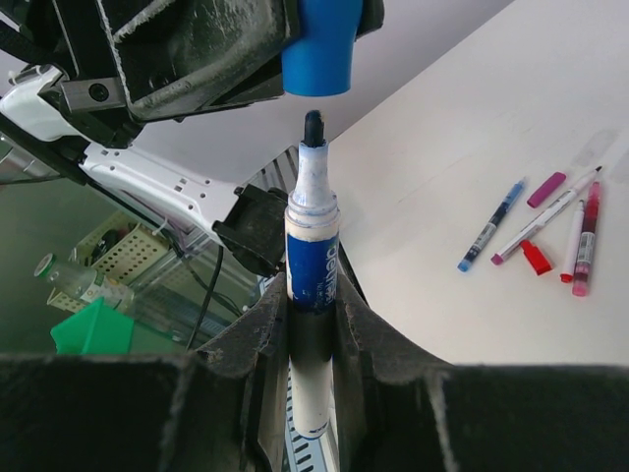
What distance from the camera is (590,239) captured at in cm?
33.3

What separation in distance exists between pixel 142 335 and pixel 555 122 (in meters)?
0.758

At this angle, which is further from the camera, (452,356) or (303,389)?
(452,356)

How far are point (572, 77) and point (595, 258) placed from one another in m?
0.244

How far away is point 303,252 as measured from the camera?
0.106 m

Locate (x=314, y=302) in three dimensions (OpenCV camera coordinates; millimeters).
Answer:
(-1, 20, 115)

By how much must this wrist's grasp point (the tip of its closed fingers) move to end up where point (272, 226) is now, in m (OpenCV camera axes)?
(-0.046, -0.027, 0.261)

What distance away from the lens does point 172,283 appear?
82.0cm

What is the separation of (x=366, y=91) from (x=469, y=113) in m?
0.242

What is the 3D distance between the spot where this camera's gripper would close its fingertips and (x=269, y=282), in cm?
41.4

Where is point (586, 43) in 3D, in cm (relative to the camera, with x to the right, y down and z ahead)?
(32.6, -23.3, 46.1)

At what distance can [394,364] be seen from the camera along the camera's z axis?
0.069m

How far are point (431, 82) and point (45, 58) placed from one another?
527 mm

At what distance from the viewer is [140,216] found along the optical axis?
726 millimetres

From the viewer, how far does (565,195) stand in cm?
36.4

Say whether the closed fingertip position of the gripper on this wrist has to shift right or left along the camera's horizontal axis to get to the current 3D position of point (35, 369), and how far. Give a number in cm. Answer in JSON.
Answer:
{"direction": "left", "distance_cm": 2.3}

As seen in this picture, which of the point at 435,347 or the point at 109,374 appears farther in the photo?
the point at 435,347

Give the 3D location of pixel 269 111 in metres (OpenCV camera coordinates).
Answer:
(-0.085, -0.222, 0.685)

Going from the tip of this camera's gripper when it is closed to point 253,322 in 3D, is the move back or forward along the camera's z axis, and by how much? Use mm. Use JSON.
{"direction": "back", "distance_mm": 54}

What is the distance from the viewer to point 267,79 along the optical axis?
11.2cm

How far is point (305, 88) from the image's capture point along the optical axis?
0.079m

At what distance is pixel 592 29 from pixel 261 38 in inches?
22.32

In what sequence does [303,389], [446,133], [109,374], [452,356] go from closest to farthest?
[109,374], [303,389], [452,356], [446,133]

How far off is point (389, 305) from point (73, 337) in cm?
58.1

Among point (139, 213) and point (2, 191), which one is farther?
point (2, 191)

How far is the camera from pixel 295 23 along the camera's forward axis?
0.071 meters

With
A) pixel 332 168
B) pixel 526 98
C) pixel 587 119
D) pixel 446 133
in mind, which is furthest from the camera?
pixel 332 168
